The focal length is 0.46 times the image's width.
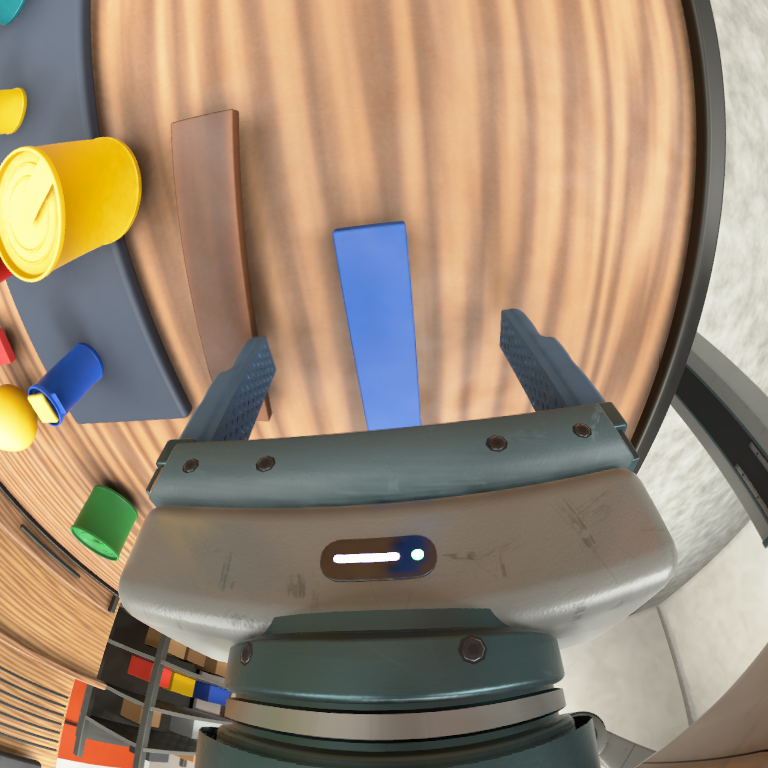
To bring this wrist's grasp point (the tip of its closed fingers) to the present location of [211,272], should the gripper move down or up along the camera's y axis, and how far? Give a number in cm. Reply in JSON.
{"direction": "up", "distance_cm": 3.0}

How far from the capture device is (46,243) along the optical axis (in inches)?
3.33

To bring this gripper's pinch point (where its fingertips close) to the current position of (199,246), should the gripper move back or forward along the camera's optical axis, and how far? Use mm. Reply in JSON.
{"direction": "back", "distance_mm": 30}

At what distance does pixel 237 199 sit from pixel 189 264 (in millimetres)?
38

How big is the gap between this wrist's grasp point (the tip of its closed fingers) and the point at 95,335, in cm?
18.0

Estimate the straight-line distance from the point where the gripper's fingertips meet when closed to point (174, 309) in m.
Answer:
0.121

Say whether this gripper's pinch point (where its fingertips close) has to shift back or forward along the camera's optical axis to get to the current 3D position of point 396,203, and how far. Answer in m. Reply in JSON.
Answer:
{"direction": "back", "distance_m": 0.020}

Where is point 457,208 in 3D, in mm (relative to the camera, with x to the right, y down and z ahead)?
(33, -80, 143)

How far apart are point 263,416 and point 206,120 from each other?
0.153 meters

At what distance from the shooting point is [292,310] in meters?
0.174

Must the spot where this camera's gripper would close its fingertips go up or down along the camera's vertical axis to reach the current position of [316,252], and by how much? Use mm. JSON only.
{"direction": "up", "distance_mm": 41}

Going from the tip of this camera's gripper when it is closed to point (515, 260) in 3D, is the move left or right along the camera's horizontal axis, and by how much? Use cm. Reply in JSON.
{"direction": "right", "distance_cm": 6.4}

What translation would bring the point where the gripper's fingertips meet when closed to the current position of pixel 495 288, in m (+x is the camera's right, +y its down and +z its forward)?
(0.056, -0.027, 0.003)

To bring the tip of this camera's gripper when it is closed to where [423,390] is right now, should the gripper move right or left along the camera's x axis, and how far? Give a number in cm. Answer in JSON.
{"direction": "right", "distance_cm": 2.3}

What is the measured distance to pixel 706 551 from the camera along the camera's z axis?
266.4cm

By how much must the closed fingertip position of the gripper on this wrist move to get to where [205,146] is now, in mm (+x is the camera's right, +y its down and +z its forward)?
(-73, -76, -55)

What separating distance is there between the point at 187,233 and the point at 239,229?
2.6 cm

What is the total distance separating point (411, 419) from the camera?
0.620 ft

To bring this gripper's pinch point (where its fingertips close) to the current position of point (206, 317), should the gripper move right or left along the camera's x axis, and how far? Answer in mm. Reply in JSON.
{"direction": "left", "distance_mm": 86}

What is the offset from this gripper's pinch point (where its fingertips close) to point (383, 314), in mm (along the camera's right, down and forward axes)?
(0, -10, -9)
